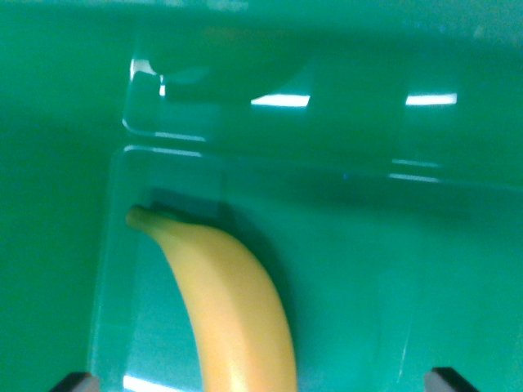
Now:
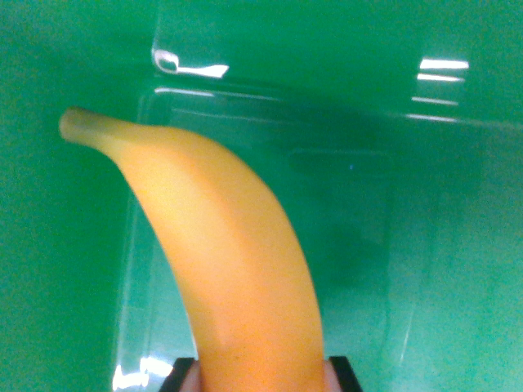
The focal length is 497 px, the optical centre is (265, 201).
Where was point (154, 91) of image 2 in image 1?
[124, 149]
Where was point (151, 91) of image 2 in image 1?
[122, 149]
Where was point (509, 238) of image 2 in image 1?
[444, 280]
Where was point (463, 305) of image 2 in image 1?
[404, 340]
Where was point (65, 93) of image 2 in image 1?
[40, 160]
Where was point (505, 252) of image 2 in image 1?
[440, 292]
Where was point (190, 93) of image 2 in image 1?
[157, 150]
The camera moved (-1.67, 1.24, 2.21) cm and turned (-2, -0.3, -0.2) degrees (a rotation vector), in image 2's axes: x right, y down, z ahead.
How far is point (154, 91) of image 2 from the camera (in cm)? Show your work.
Match in image 1: (124, 149)
Lens distortion: small
Without the rotation = (124, 149) rotated by (2, 0.3, 0.2) degrees = (126, 131)
Shift in y = 131 − 91 = 40 px
Pixels from centre = 131 − 201 = -70 px
Depth = (focal length × move down − pixels from centre × move ahead) / shift = (497 × 1.24 − (-70) × 2.21) / 40 = (616.28 − (-154.7)) / 40 = 770.98 / 40 = 19.3 cm
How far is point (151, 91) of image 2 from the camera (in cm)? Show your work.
Match in image 1: (122, 149)
Lens distortion: small
Without the rotation = (122, 149) rotated by (2, 0.3, 0.2) degrees = (124, 131)
Shift in y = 131 − 91 = 40 px
Pixels from centre = 131 − 201 = -70 px
Depth = (focal length × move down − pixels from centre × move ahead) / shift = (497 × 1.24 − (-70) × 2.21) / 40 = (616.28 − (-154.7)) / 40 = 770.98 / 40 = 19.3 cm
